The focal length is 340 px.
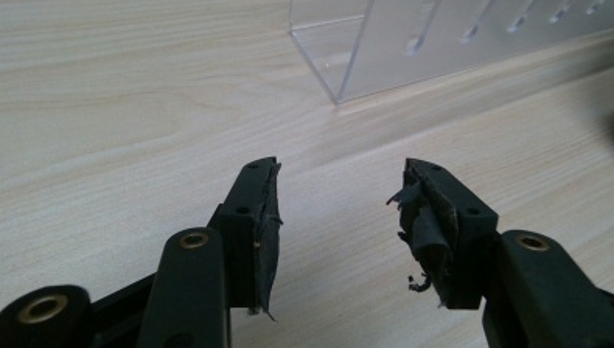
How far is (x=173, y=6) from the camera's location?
0.681 ft

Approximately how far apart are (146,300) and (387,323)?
0.10 metres

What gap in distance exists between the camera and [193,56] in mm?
188

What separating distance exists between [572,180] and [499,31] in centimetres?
9.4

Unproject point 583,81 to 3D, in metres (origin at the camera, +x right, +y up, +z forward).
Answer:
(0.195, 0.065, 0.231)

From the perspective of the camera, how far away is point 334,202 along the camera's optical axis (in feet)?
0.51

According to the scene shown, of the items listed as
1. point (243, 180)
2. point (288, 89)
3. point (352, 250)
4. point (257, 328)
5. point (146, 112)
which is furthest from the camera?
point (288, 89)

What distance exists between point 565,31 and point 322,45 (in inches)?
6.89

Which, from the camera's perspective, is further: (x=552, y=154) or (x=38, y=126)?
(x=552, y=154)

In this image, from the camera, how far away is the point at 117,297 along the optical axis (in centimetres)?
6.4

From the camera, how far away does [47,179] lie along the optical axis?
0.462ft

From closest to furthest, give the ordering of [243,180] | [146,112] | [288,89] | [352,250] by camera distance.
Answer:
[243,180], [352,250], [146,112], [288,89]

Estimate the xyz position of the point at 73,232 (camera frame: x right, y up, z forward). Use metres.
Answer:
(-0.091, -0.023, 0.132)

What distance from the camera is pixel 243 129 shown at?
0.17 metres

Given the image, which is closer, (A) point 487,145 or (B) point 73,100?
(B) point 73,100

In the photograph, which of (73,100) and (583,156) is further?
(583,156)

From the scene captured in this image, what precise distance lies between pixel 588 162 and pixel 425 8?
13.8 cm

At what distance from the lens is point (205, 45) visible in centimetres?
19.5

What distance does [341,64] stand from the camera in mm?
202

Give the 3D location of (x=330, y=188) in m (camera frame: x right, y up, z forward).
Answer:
(0.011, -0.007, 0.158)

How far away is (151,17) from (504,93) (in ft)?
0.73

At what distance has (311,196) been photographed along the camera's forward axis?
0.15 m

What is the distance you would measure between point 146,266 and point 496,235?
119 millimetres
